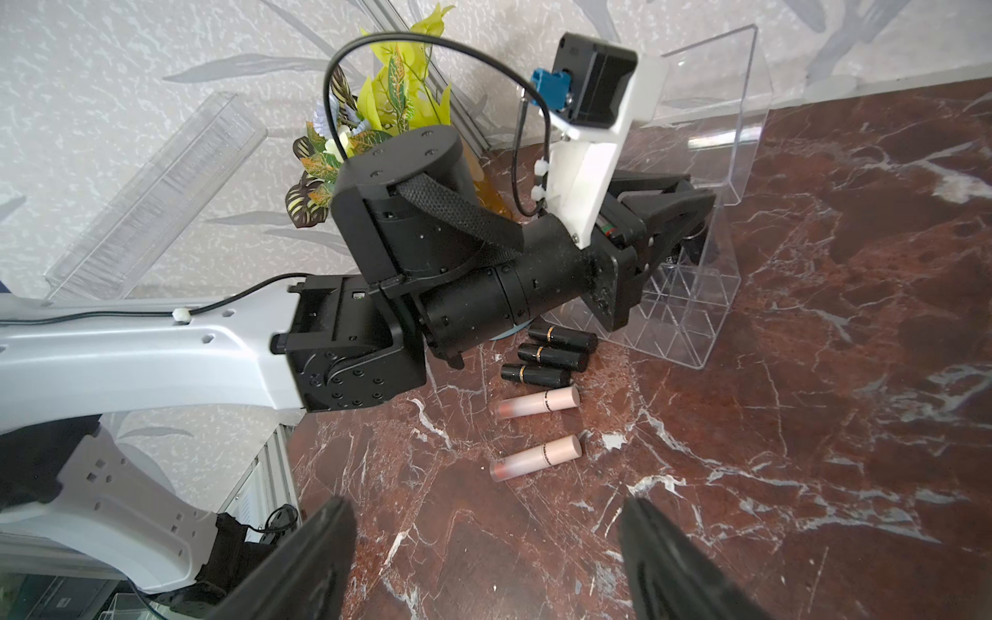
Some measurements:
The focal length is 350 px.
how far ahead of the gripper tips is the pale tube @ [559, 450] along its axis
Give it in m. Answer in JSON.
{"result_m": 0.165}

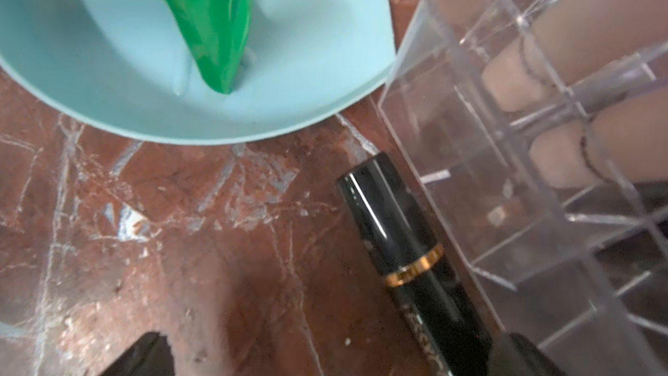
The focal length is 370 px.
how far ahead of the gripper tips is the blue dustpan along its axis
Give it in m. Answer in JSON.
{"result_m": 0.064}

